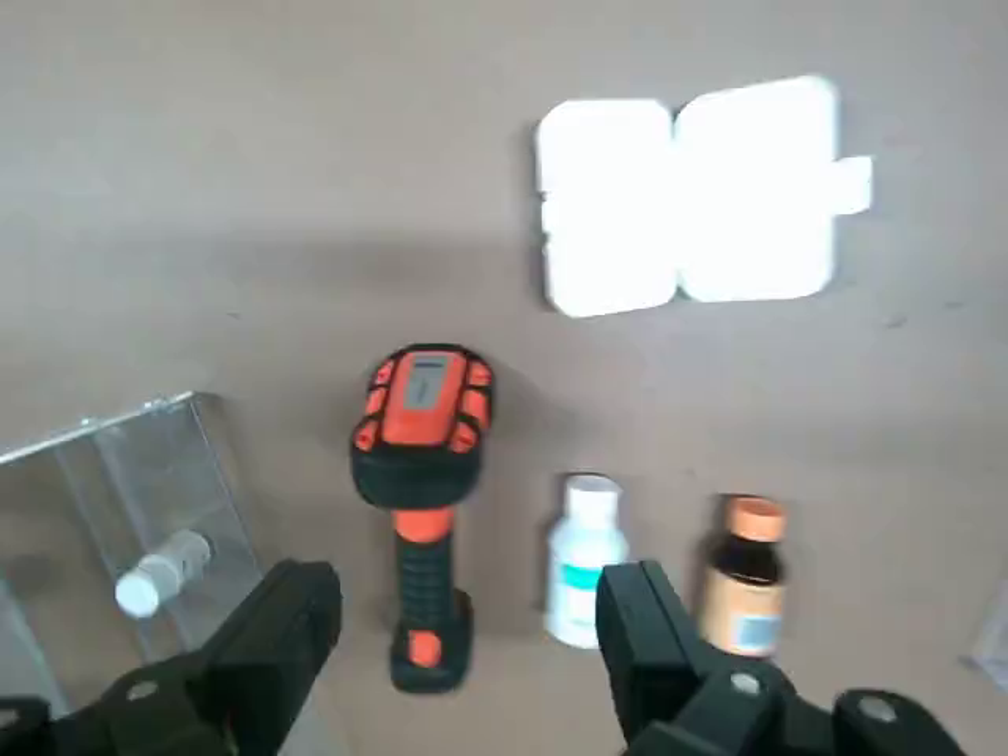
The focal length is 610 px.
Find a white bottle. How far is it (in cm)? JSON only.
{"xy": [586, 559], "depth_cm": 35.3}
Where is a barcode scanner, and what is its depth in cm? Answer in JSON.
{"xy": [418, 487], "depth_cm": 28.8}
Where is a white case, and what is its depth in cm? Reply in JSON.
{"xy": [687, 199], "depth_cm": 32.4}
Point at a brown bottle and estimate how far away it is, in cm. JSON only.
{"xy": [744, 577], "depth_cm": 35.6}
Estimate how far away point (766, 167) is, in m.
0.311
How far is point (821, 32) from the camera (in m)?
0.316
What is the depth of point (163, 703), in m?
0.086
